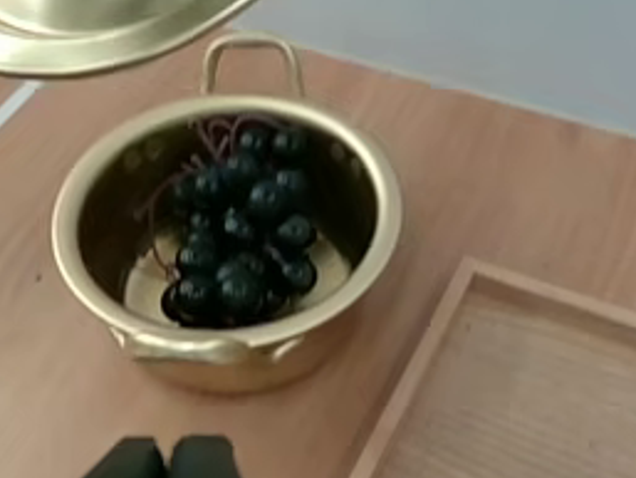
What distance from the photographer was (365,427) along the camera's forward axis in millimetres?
455

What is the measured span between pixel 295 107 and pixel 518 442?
19.8cm

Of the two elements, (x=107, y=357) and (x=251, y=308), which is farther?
(x=107, y=357)

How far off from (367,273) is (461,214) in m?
0.131

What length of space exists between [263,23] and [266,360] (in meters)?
0.307

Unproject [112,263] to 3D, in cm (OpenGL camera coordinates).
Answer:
(-10.7, -1.3, -49.5)

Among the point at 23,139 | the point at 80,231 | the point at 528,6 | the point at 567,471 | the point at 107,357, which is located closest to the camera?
the point at 567,471

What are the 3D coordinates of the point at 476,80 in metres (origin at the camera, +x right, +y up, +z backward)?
(0.098, 0.099, -0.602)

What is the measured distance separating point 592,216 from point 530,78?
9.8cm

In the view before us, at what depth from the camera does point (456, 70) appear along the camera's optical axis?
0.604 metres

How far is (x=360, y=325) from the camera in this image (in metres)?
0.494

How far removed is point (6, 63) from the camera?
277 millimetres

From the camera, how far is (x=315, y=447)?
0.449 meters

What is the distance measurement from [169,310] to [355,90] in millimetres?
224

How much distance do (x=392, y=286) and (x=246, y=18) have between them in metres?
0.243

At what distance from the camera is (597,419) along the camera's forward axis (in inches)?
17.44

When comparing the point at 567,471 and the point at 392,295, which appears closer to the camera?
the point at 567,471

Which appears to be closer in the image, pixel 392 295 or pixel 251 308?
pixel 251 308

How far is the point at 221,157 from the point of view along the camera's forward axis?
1.674ft

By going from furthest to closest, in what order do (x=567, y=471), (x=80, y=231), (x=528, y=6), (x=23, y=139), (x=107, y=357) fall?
(x=23, y=139) → (x=528, y=6) → (x=107, y=357) → (x=80, y=231) → (x=567, y=471)

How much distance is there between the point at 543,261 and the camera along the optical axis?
51.6 cm

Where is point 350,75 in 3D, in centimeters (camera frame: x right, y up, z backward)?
(2.0, 10.7, -62.6)

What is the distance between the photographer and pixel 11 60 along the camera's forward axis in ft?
0.911
